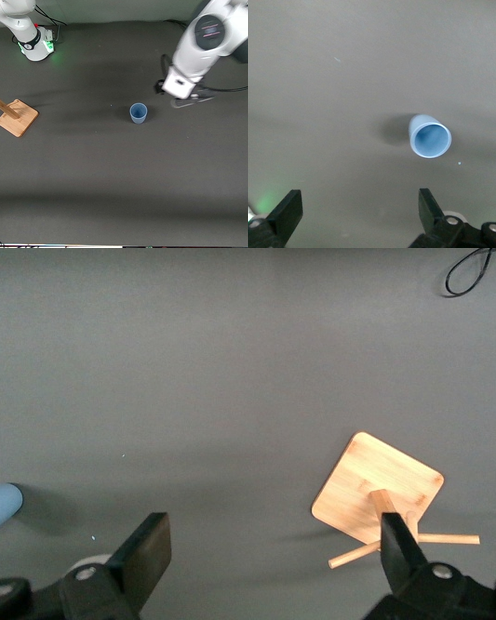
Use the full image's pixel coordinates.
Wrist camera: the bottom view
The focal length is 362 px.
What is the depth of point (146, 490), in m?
0.602
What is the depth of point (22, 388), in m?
0.585
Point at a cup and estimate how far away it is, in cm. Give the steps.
Pixel: (3, 505)
Edge pixels: (7, 484), (7, 521)
Size in pixels = 521 - 484 = 37 px
Real size ≈ 6.2 cm
Distance from the camera = focal length * real size / size in pixels = 362 * 6.2 / 37 = 60.7 cm
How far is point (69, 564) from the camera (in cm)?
62.7
